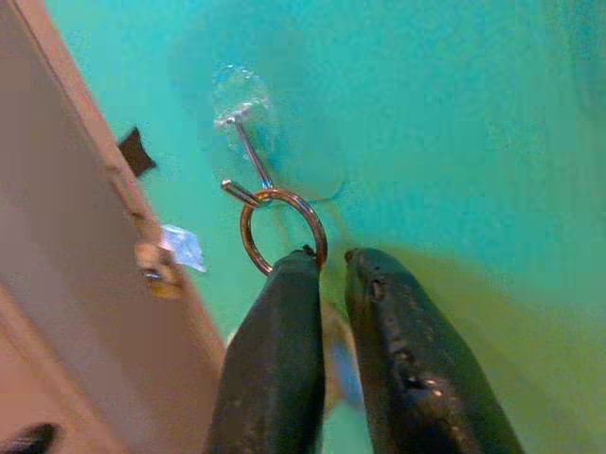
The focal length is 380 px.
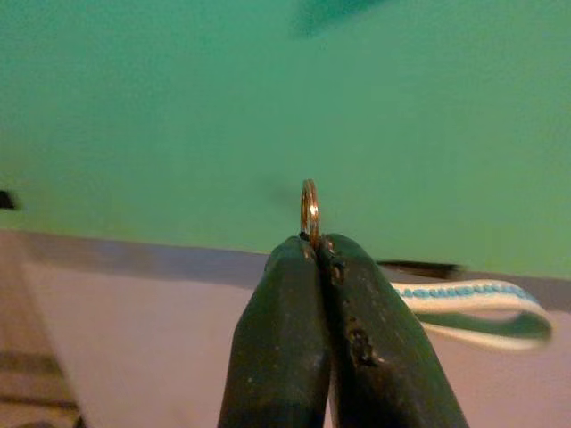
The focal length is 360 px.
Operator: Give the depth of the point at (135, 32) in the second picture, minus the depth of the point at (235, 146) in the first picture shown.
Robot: 7.8 centimetres
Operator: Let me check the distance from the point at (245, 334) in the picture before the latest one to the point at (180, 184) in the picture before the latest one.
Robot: 9.7 centimetres
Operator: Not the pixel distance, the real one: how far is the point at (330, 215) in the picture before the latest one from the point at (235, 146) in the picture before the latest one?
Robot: 3.6 centimetres
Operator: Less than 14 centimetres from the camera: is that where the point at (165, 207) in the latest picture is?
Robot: no
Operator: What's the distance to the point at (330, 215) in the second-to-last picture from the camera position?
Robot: 10.5 centimetres
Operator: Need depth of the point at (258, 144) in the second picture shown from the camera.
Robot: 21.5 centimetres
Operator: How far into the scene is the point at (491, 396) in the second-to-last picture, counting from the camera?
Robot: 6.1 centimetres
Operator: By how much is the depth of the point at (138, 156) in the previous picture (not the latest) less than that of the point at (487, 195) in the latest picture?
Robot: 4.8 centimetres
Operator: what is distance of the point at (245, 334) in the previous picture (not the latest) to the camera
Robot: 6.6 centimetres
